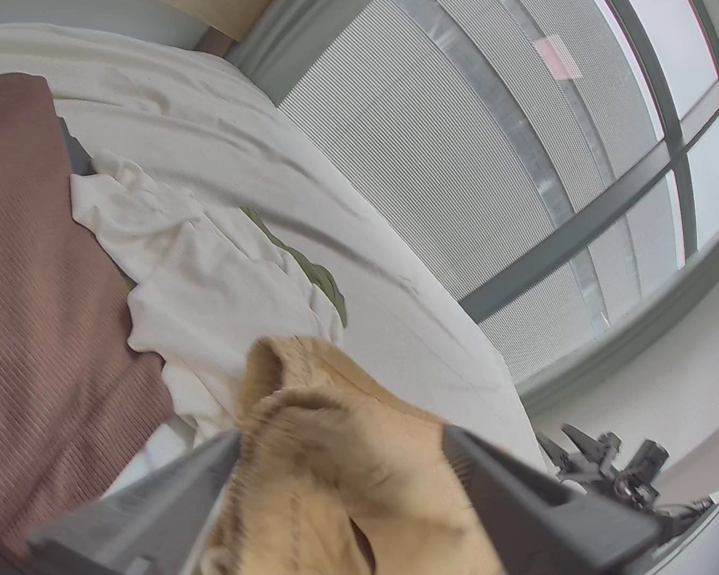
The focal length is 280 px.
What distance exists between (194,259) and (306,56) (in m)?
1.009

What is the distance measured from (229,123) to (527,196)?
130.1cm

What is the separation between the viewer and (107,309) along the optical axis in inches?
4.17

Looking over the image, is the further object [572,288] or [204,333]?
[572,288]

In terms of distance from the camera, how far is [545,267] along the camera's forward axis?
1256 mm

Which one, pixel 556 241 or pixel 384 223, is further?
pixel 556 241

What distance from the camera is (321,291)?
0.274m

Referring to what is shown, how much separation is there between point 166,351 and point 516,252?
1.560 metres

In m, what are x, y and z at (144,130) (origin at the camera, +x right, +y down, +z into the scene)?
(-0.243, -0.183, 0.237)

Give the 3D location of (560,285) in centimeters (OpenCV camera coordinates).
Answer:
(107.6, -1.4, 131.9)

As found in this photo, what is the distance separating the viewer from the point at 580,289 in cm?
132.9

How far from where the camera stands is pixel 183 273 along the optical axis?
15.7 cm

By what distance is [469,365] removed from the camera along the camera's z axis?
0.745 metres

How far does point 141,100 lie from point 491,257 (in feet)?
4.855

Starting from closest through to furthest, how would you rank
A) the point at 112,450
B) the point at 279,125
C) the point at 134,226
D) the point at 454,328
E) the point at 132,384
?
the point at 112,450, the point at 132,384, the point at 134,226, the point at 279,125, the point at 454,328

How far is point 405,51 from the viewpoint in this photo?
0.885 metres

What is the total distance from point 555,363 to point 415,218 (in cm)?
133.3

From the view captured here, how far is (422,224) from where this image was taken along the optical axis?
1.266m

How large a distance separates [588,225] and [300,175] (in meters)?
1.418

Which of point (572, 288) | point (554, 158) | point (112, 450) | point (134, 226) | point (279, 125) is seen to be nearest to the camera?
point (112, 450)

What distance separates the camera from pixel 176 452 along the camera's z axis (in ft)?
0.343

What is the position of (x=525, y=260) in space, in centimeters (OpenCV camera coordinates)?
(87.2, -13.9, 135.6)

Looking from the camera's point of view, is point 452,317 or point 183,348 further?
point 452,317
